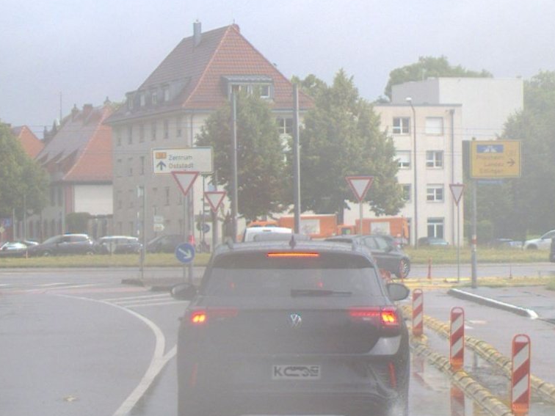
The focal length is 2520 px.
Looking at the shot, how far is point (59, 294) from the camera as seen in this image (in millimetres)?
18240

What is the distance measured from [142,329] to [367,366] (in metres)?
1.65

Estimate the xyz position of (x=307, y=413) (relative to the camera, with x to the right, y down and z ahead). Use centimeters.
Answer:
(22, 147, 1813)

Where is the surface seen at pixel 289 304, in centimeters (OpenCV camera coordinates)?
(9, 70, 1832)

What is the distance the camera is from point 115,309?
18134mm

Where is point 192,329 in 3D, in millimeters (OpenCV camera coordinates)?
(-614, 875, 18231)

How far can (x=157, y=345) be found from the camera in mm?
18188

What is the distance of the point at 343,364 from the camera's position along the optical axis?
18.2m

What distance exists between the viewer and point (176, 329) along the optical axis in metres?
18.3

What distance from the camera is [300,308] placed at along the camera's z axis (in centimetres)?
1824

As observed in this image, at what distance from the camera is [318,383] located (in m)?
18.1

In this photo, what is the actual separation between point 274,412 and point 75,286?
1707 millimetres

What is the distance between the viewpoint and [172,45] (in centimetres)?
7495

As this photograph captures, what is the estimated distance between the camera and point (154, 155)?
245ft
